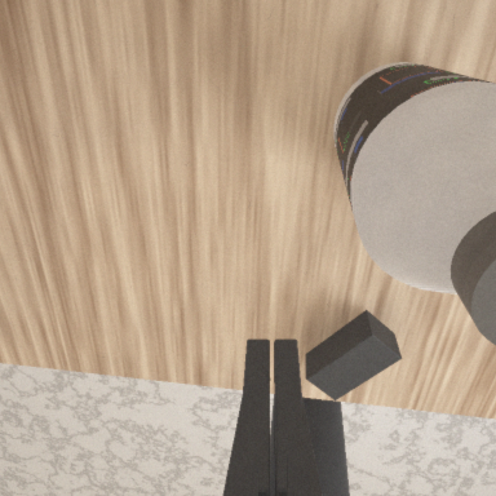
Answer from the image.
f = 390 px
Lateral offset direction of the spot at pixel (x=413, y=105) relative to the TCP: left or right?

The spot at pixel (x=413, y=105) lies to the gripper's right.

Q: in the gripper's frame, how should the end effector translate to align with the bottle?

To point right at the bottle, I need to shift 4.5 cm to the right and 4.9 cm up.

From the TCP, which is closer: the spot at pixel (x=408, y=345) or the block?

In the comparison of the spot at pixel (x=408, y=345) and the block, the gripper's nearest is the block.

